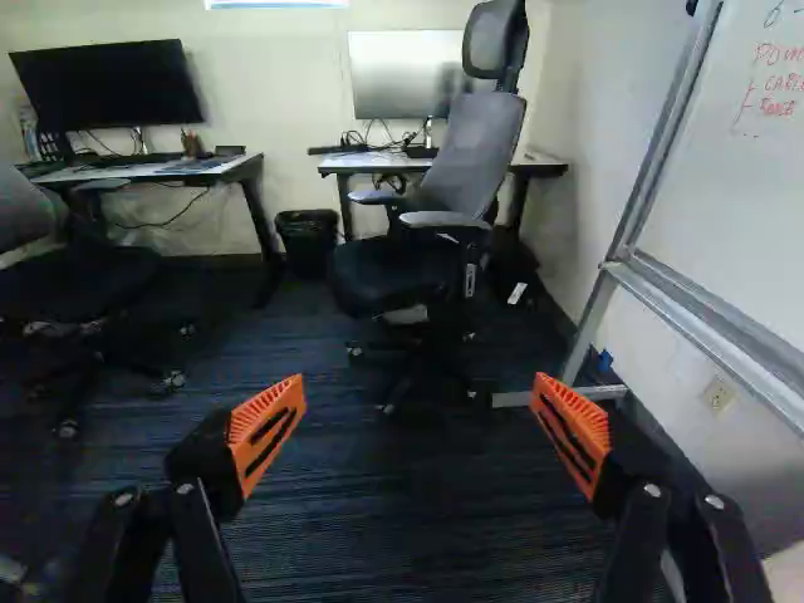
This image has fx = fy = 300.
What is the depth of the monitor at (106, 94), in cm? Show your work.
Physical span ~ 37.2 cm
Edges: (103, 44), (109, 127)
Span in pixels = sqrt((109 - 103)**2 + (127 - 44)**2) = 83 px
Depth = focal length * physical span / span in pixels = 300 * 37.2 / 83 = 134.5 cm
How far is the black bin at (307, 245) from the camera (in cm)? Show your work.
Physical span ~ 44.4 cm
Edges: (307, 210), (307, 278)
Span in pixels = 278 - 210 = 68 px
Depth = focal length * physical span / span in pixels = 300 * 44.4 / 68 = 195.9 cm
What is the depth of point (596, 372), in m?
1.32
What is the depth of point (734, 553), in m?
0.08
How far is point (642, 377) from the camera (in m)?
1.12
